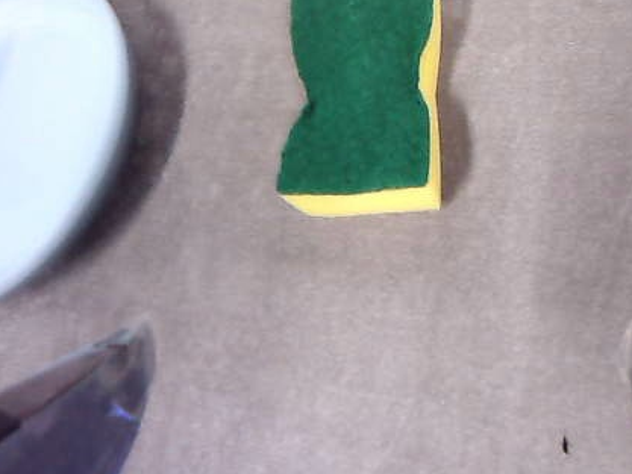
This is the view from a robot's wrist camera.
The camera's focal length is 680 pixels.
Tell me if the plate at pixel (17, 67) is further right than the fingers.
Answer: No.
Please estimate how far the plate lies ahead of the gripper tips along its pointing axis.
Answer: About 28.0 cm.
